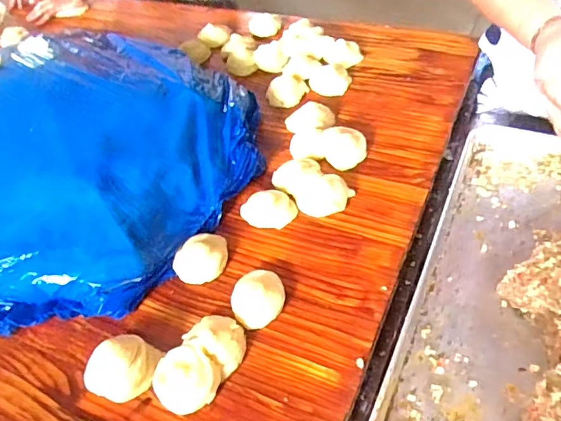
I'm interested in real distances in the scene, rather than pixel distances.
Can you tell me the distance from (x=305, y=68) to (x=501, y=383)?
0.694m

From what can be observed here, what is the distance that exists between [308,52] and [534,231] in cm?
57.8

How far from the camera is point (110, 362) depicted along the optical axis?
630mm

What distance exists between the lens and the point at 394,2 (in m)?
2.512

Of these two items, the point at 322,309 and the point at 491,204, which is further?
the point at 491,204

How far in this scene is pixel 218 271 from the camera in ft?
2.453

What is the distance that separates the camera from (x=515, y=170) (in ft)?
2.712

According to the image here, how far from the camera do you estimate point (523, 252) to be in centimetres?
73.8

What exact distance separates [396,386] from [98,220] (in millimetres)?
478

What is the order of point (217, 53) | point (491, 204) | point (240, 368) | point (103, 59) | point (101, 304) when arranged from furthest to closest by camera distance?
point (217, 53), point (103, 59), point (491, 204), point (101, 304), point (240, 368)

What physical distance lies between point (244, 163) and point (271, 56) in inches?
13.65

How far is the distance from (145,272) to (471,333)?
1.532ft

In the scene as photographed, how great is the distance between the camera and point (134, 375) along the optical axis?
2.039ft

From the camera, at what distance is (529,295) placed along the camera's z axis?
64.2 centimetres

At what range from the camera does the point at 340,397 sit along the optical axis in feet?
1.984

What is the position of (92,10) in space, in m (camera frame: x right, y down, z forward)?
(-0.548, -0.583, 1.434)

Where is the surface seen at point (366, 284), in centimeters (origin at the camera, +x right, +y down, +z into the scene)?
(12.3, 10.6, 70.3)

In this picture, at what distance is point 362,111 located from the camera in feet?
3.079

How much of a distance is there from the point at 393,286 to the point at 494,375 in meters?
0.167

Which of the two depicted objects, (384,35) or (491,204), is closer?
(491,204)

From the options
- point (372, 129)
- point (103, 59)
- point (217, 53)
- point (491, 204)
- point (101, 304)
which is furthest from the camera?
point (217, 53)

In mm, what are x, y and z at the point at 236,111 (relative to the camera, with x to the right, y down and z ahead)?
(-79, -179, 887)

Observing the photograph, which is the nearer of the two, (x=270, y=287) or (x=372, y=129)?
(x=270, y=287)
